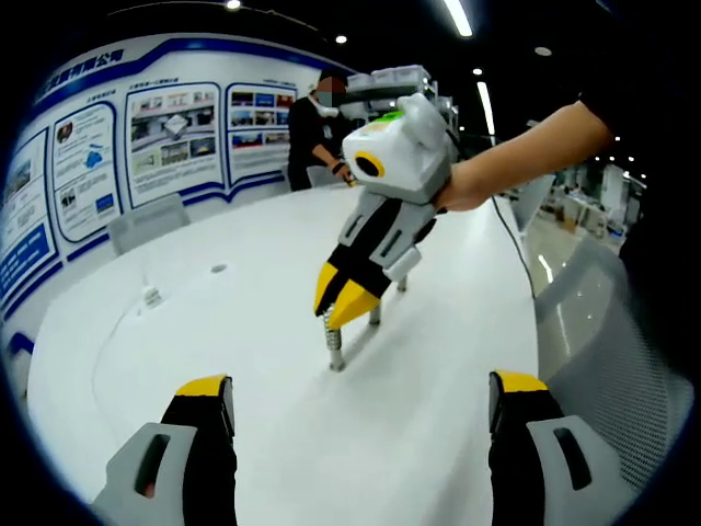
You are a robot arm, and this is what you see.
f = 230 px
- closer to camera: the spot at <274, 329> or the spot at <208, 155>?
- The spot at <274, 329>.
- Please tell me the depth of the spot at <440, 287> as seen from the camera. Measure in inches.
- Around 15.3 in.
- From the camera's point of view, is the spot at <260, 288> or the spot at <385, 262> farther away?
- The spot at <260, 288>.
